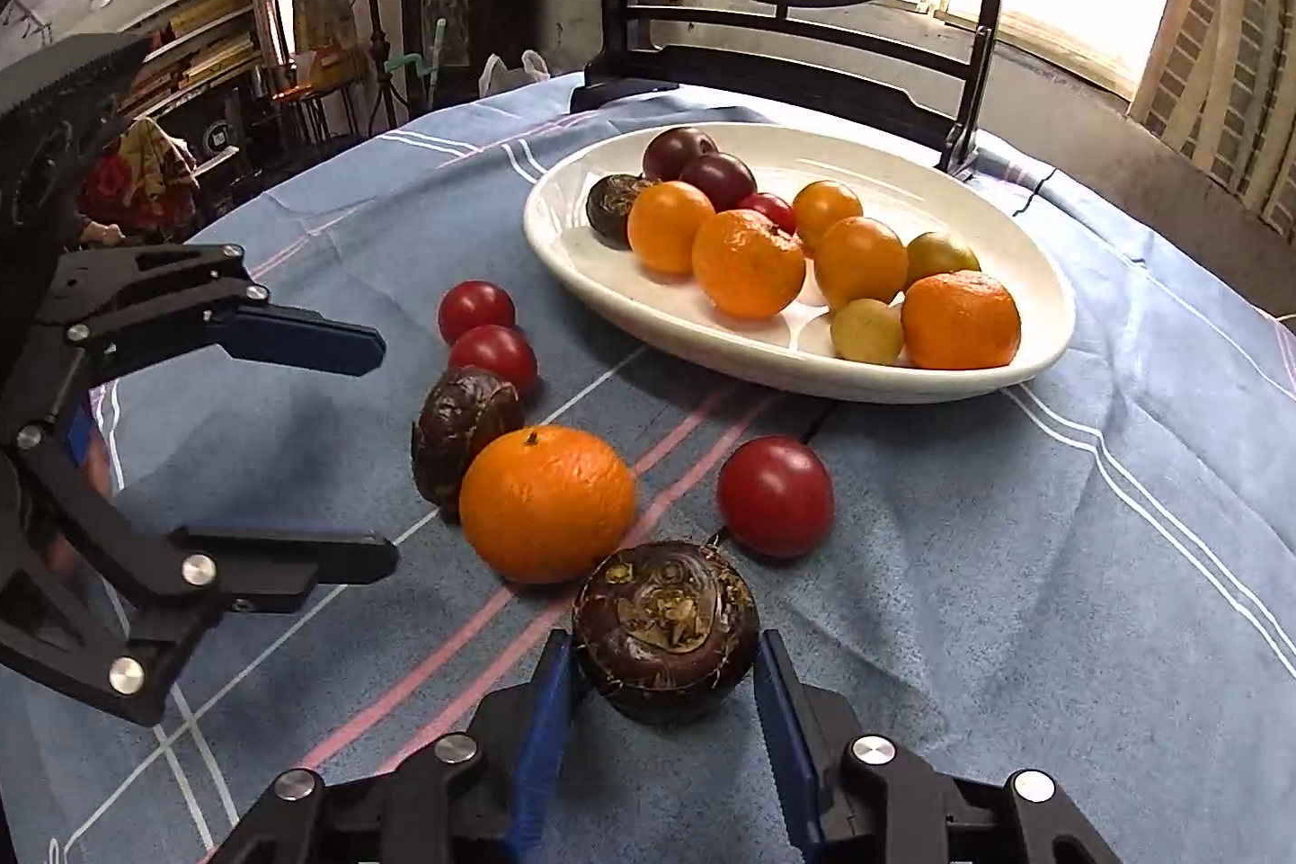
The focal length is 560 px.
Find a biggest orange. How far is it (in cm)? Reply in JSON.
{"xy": [545, 499], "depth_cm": 12.4}
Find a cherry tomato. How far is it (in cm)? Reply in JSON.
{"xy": [776, 487], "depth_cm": 13.7}
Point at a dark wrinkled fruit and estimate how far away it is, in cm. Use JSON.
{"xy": [665, 621], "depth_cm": 11.1}
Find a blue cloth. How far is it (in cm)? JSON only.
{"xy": [1105, 573], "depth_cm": 14.6}
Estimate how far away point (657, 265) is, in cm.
21.1
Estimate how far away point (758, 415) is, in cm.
18.2
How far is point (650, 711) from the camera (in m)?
0.111
